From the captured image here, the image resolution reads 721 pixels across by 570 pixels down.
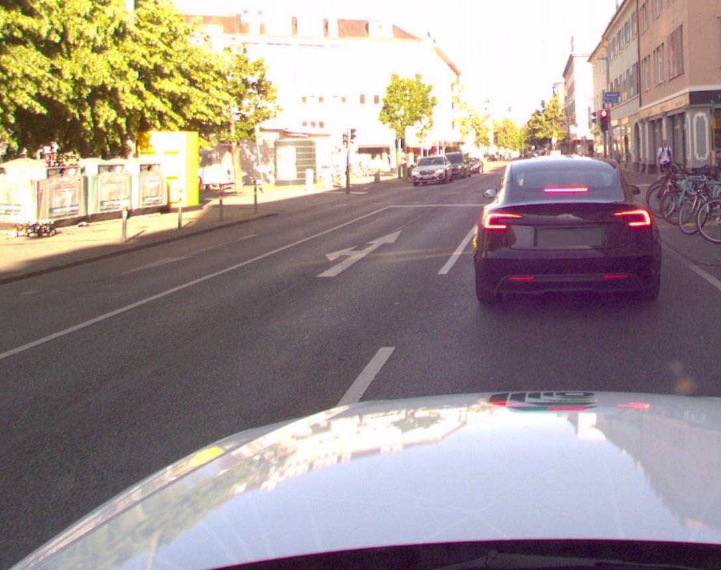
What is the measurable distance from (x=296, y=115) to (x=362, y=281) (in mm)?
76640

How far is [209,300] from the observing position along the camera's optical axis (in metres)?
7.89

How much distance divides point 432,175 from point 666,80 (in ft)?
43.3

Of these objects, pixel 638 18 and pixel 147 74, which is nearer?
pixel 147 74

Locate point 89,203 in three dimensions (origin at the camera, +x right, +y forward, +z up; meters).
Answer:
(-6.28, 17.98, 2.13)

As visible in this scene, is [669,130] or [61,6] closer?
[61,6]

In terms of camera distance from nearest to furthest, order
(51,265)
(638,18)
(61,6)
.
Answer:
(51,265) < (61,6) < (638,18)

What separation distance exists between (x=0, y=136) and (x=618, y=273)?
51.6ft

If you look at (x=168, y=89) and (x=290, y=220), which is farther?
(x=168, y=89)

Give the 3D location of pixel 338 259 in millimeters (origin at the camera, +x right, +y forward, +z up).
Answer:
(-229, 10005, 400)

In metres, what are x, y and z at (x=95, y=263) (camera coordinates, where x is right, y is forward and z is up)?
(-4.22, 12.62, 0.50)

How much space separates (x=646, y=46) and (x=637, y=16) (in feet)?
11.5

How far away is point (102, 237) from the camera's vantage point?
51.8ft

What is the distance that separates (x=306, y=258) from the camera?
1044cm

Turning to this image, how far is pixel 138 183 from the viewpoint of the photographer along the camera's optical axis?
63.9ft

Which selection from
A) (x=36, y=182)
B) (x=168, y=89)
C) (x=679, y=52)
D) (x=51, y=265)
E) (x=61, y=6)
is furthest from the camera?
(x=679, y=52)

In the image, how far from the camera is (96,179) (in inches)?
711

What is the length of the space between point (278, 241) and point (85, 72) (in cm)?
858

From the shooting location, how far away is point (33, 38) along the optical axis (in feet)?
56.3

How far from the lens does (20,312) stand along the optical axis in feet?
27.5

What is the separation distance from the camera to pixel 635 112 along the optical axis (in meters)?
37.1

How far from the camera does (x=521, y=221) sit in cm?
563

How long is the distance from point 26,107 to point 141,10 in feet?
20.1
